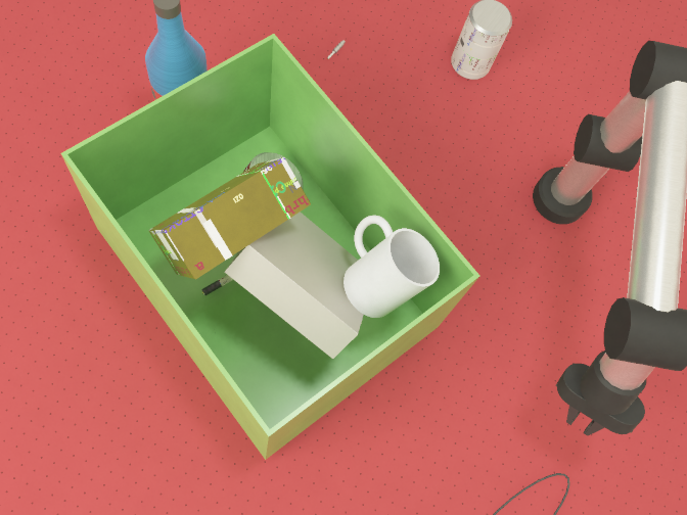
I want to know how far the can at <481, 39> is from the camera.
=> 114.8 cm
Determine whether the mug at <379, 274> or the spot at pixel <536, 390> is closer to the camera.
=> the mug at <379, 274>
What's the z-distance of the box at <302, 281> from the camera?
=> 88.2 cm
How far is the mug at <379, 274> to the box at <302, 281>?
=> 8.9 cm
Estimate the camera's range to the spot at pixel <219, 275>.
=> 107.9 cm
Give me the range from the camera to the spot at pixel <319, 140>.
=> 103.8 cm
